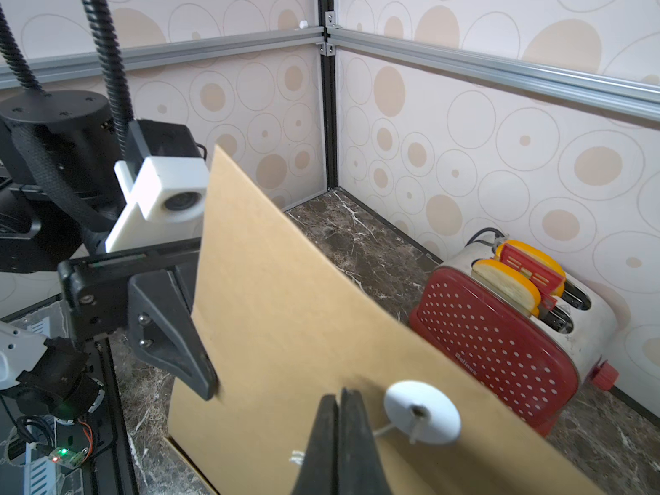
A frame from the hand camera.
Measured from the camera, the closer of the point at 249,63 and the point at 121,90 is the point at 121,90.
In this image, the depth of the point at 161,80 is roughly 61 centimeters.
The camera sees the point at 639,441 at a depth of 44 centimeters.
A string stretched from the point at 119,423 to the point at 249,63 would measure 74 centimeters.
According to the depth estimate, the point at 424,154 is 68 centimeters from the camera.
